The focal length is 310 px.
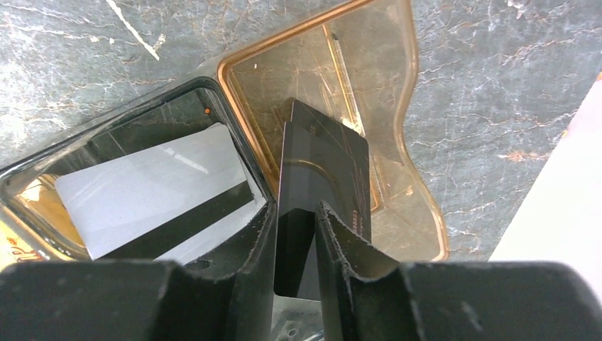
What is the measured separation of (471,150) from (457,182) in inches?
1.18

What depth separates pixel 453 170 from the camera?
0.26 metres

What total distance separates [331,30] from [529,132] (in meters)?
0.21

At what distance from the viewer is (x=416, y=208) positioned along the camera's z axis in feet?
0.85

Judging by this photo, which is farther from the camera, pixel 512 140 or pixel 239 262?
pixel 512 140

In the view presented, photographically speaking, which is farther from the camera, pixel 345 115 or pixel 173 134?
pixel 345 115

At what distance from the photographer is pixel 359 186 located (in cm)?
18.1

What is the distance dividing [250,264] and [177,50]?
0.419 ft

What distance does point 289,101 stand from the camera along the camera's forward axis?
0.19m

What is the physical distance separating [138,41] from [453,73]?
202mm

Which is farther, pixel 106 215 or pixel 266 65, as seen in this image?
pixel 266 65

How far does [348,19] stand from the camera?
17.8 centimetres

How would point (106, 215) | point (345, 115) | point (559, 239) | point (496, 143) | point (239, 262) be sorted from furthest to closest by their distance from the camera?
point (559, 239)
point (496, 143)
point (345, 115)
point (106, 215)
point (239, 262)

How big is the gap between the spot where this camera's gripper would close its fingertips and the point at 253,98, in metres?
0.07

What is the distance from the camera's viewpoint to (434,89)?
21.8cm

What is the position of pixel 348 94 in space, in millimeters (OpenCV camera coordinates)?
(31, -50, 197)

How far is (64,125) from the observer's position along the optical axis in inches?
5.97

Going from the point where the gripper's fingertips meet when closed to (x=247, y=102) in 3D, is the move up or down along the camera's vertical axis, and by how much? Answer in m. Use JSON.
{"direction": "up", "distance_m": 0.057}

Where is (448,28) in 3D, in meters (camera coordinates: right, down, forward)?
(0.099, -0.095, 0.203)

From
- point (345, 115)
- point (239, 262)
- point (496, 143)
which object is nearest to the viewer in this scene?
point (239, 262)

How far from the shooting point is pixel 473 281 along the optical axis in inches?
1.30

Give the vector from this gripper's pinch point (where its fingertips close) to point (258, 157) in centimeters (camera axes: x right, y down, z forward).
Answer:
(-2.3, -2.5, 3.6)

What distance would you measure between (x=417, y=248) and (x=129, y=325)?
284 millimetres

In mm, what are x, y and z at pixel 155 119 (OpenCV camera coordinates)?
(-78, -28, 165)

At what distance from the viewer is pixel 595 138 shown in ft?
0.98

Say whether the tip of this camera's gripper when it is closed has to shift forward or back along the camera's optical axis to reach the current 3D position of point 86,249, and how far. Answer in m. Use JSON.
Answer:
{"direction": "back", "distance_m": 0.025}

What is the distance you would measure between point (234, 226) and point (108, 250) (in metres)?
0.06
